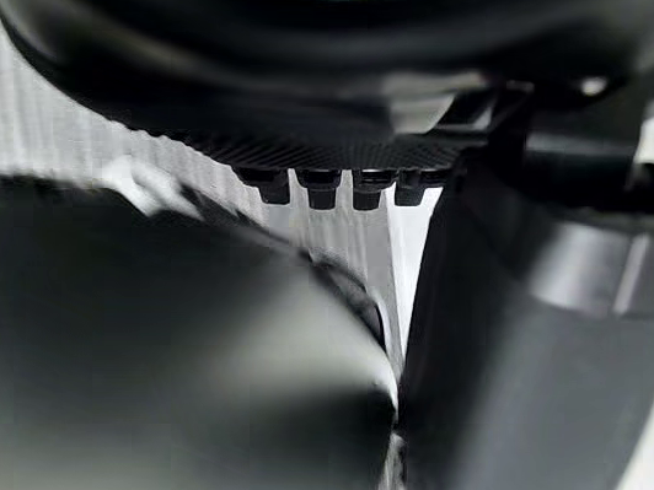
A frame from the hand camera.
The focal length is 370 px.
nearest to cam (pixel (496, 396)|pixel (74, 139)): pixel (496, 396)
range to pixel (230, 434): 6 cm
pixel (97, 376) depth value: 6 cm
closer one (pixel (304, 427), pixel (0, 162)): pixel (304, 427)
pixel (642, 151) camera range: 21 cm
